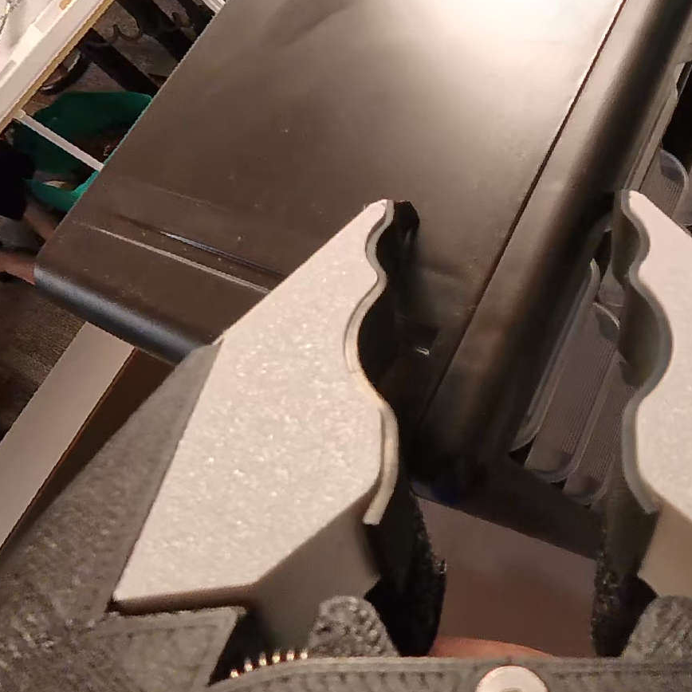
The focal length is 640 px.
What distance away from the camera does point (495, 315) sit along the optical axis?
0.133 meters

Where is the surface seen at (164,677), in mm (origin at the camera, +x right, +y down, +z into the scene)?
(-14, 28, 65)

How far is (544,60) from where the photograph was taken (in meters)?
0.151

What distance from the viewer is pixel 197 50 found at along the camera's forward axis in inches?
8.81

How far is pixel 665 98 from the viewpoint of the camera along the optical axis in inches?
5.82

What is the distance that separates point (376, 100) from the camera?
0.573ft

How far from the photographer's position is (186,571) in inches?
2.89

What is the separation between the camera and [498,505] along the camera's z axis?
0.160 metres

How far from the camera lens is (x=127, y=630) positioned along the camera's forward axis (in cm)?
7.0

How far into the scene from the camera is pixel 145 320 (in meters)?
0.188
